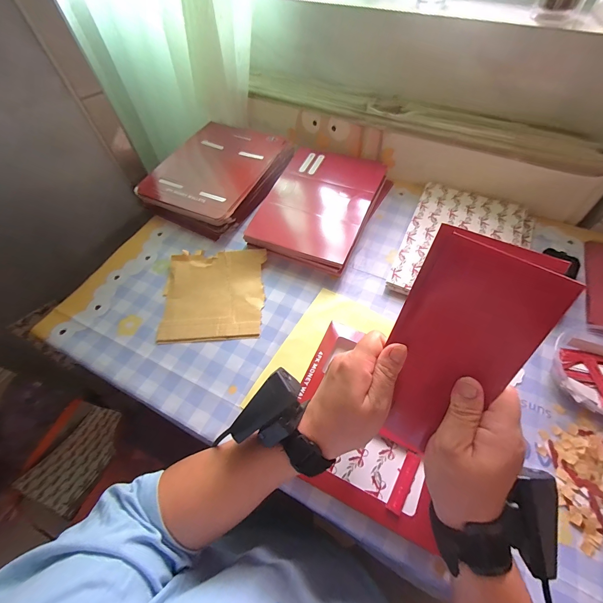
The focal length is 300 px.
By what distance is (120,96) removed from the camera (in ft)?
3.575

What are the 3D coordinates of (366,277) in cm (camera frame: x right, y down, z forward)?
(10.6, -3.9, 48.5)

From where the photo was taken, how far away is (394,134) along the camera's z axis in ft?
1.830

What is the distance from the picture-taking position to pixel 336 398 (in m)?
0.251

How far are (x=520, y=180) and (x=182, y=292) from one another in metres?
0.612

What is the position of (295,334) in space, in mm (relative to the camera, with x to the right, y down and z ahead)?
(-9, 48, 431)

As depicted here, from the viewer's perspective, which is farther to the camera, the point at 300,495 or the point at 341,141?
the point at 341,141

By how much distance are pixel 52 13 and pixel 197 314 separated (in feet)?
1.572

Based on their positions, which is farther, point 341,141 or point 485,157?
point 341,141

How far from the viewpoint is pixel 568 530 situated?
0.306m

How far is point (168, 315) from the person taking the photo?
0.450 m

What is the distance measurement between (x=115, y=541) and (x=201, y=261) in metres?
0.363

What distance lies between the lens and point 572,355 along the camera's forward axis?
1.263 feet

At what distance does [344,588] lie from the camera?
350 millimetres

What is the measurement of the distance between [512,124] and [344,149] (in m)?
0.298

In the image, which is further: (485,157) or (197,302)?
(485,157)

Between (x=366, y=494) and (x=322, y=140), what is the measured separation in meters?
0.625

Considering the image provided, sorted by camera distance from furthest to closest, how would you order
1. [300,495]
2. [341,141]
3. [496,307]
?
[341,141], [300,495], [496,307]

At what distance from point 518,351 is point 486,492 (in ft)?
0.334

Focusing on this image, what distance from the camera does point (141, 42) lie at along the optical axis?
25.59 inches

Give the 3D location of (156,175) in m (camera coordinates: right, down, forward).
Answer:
(-0.275, -0.239, 0.568)

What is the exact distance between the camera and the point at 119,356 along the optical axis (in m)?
0.416

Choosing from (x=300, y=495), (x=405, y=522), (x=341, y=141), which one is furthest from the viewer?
(x=341, y=141)
